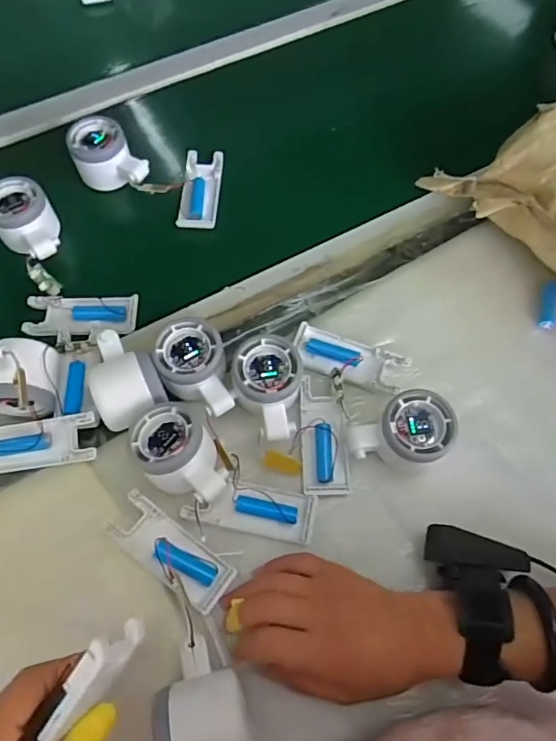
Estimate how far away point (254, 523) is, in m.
0.402
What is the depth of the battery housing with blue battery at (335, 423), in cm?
44.0
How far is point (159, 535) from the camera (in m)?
0.384
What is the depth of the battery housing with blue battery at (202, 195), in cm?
56.1
